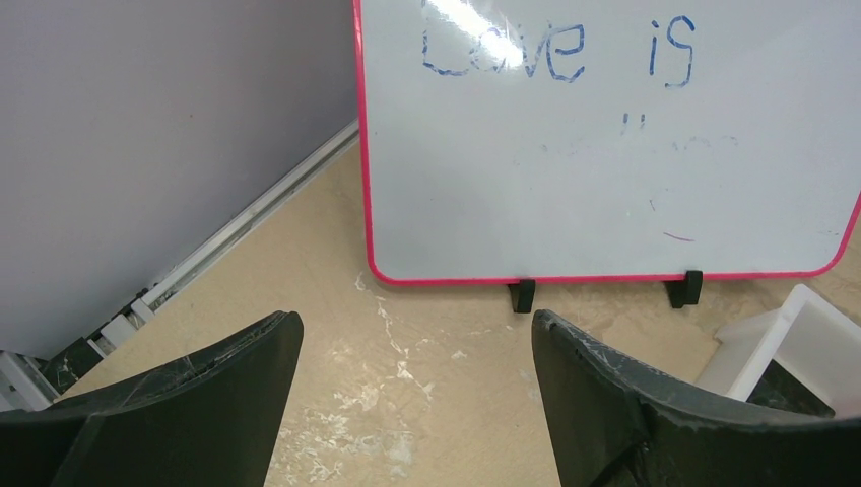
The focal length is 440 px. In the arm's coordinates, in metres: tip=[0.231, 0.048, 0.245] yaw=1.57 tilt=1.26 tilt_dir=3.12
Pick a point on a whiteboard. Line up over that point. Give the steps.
Whiteboard: pixel (608, 139)
Going straight down, the gripper lands at: (402, 395)
Offset right in the image: about 0.150 m
Offset up in the image: about 0.177 m
Image right, in the arm's axes = (cos(yaw), sin(yaw)) = (cos(1.57), sin(1.57)) = (0.001, 1.000)
Image up, in the arm's axes = (-sin(yaw), cos(yaw)) = (-1.000, 0.001)
Move = offset right * image right + offset up * image up = 0.150 * (0.001, 1.000) + 0.177 * (-1.000, 0.001) = (-0.177, 0.150) m
New position = tip + move = (0.231, 0.048) + (-0.177, 0.150) = (0.054, 0.198) m
Distance to move = sqrt((-0.177)^2 + 0.150^2) = 0.232 m
Lined up to begin with (within 0.02 m)? 0.232 >= 0.02, so no
